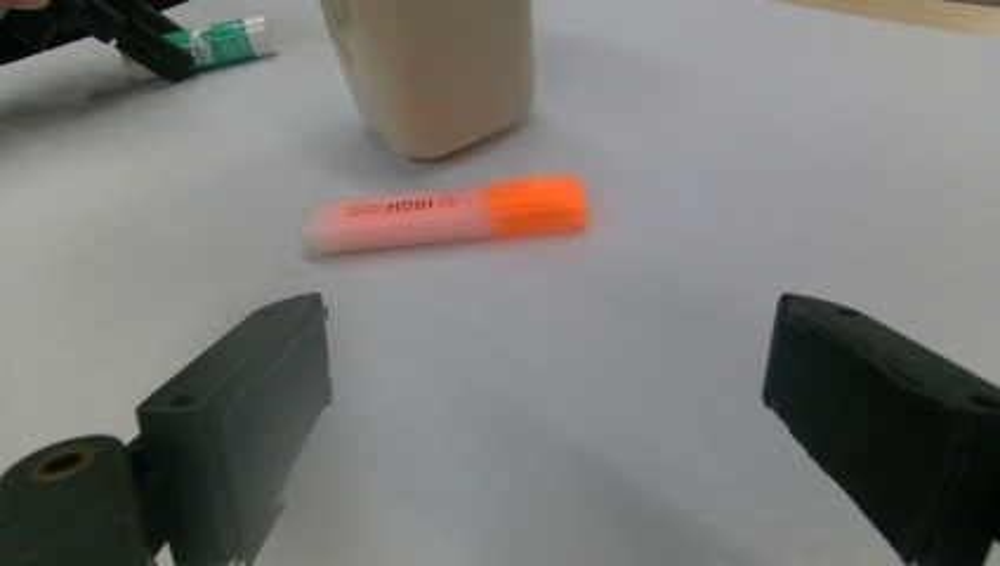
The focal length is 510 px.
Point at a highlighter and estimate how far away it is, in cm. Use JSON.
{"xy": [527, 206], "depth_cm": 20.7}
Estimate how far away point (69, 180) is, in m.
0.29
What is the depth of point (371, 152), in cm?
26.9
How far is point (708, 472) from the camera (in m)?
0.14
